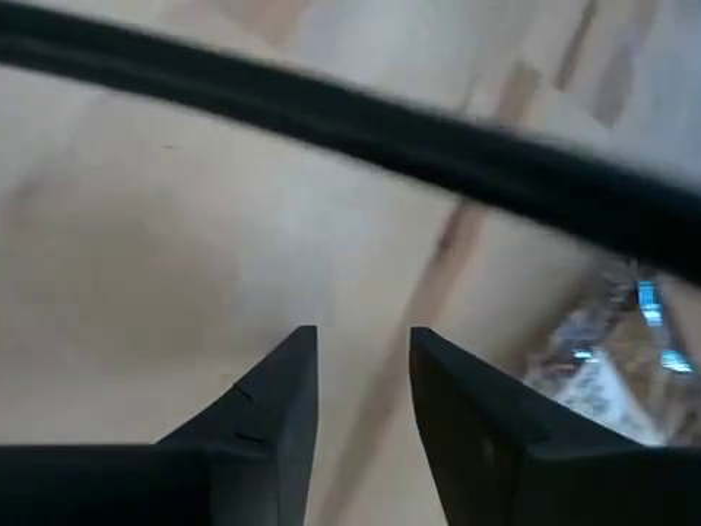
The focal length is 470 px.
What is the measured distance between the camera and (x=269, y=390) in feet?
0.24

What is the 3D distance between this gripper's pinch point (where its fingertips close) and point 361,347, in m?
0.01

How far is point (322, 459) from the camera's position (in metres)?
0.12

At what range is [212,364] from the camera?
107 mm

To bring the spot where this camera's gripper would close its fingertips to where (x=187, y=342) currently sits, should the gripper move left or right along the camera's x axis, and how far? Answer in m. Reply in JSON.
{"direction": "left", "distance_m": 0.040}

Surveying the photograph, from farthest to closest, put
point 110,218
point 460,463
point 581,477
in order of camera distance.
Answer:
1. point 110,218
2. point 460,463
3. point 581,477

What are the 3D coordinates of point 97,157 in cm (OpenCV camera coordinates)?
(-5.7, -2.4, 10.2)

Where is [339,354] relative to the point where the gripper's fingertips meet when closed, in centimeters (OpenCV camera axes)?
(-0.6, 0.4, 1.0)

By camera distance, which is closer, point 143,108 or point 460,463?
point 460,463

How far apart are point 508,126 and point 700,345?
0.341 feet

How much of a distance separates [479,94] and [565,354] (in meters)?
0.08

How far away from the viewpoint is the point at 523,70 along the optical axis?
15.3 centimetres

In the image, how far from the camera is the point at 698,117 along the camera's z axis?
0.18m

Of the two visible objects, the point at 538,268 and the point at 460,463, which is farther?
the point at 538,268

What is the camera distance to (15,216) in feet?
0.31

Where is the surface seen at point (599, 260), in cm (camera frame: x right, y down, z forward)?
(8.0, -0.1, 15.7)

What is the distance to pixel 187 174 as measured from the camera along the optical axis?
10.9 centimetres

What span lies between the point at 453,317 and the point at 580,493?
0.09 metres

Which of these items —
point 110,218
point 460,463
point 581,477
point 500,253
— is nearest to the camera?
point 581,477

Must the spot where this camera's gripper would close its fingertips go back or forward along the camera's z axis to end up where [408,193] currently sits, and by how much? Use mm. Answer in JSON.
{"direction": "forward", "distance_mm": 22}

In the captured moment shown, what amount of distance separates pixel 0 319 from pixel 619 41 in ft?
0.67

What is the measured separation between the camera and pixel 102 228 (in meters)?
0.10

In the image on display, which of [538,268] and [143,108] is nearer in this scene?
[143,108]

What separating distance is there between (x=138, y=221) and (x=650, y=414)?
16.6 centimetres

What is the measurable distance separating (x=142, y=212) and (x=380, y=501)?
3.60 inches

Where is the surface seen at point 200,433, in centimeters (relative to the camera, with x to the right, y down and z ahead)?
(-1.9, 2.2, 5.9)

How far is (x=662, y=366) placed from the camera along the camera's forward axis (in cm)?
16.3
